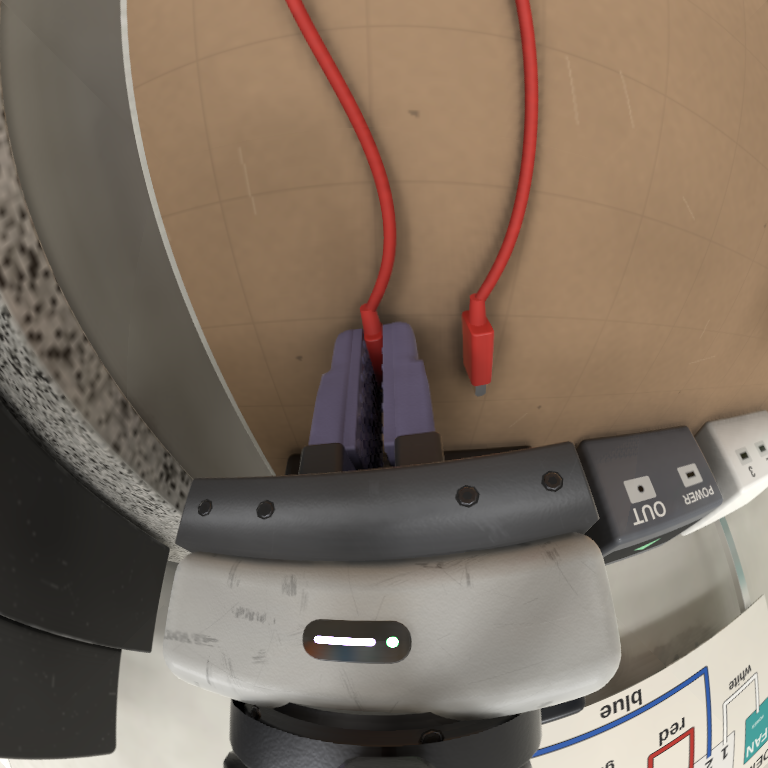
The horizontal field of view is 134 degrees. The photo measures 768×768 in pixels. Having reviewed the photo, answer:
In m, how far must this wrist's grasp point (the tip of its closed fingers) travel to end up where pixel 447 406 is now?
0.046

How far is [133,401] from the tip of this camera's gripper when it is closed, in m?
0.142

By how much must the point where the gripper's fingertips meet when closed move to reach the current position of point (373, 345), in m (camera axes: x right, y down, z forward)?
(-0.003, -0.005, -0.016)

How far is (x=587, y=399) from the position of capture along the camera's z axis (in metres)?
0.158

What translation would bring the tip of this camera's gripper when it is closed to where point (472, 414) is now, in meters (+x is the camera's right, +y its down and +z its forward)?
(0.046, 0.024, 0.033)

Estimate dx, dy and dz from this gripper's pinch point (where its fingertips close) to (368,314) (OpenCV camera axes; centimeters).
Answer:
(-0.5, -1.5, -2.1)

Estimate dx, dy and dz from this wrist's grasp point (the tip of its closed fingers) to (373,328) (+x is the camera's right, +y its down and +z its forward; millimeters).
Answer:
(-3, -11, -17)

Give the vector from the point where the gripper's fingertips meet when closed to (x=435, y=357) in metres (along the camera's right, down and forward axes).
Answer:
(0.022, -0.003, 0.005)

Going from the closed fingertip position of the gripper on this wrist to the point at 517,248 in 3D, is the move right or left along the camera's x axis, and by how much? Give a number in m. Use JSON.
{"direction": "right", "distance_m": 0.047}

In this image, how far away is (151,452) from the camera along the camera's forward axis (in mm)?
137

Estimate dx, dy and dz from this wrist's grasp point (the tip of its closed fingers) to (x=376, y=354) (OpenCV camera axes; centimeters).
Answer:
(-0.2, -0.2, -1.3)

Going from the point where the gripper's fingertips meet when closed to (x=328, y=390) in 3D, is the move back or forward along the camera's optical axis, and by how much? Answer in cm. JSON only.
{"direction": "back", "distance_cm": 3.4}

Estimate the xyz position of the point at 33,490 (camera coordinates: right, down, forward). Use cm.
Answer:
(-18.0, 5.5, 9.1)

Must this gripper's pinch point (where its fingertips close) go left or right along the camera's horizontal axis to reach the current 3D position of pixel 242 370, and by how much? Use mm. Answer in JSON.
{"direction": "left", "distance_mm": 64}

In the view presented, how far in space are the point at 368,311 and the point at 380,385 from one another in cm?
3.3

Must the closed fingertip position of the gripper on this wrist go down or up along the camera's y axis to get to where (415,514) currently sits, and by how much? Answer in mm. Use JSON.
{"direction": "down", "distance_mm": 34}

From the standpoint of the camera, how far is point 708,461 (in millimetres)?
176

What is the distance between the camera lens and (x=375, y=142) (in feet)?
0.250
